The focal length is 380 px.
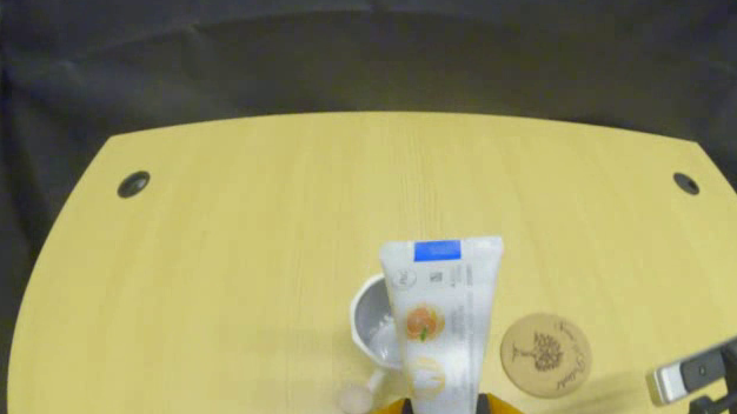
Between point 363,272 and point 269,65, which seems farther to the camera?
point 269,65

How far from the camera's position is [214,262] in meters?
0.403

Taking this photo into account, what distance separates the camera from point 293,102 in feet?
2.109

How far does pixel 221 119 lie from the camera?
672 millimetres

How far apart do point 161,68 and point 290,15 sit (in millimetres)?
272

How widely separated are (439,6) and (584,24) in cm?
23.1

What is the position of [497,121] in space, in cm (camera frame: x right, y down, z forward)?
(22.0, -17.6, 61.7)

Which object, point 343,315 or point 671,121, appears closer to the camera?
point 343,315

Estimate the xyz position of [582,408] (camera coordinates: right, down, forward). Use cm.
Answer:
(19.0, 21.2, 25.5)

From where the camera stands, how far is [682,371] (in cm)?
12.0

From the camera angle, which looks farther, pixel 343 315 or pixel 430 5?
pixel 430 5

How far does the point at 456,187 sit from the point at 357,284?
207 millimetres

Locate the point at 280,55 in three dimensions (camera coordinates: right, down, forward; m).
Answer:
(-0.158, -0.288, 0.573)

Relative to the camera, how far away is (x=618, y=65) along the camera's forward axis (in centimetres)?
49.6

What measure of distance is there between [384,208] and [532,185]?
21.4cm

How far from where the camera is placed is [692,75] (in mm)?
460

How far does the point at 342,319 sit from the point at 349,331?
1.6 cm

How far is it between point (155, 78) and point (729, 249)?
1060mm

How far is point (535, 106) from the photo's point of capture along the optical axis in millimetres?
597

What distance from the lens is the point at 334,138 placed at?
580 mm

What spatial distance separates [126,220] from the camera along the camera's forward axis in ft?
1.496

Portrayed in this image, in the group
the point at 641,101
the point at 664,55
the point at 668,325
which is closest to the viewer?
the point at 668,325

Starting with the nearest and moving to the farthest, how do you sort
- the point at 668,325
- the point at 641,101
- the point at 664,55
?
the point at 668,325
the point at 664,55
the point at 641,101
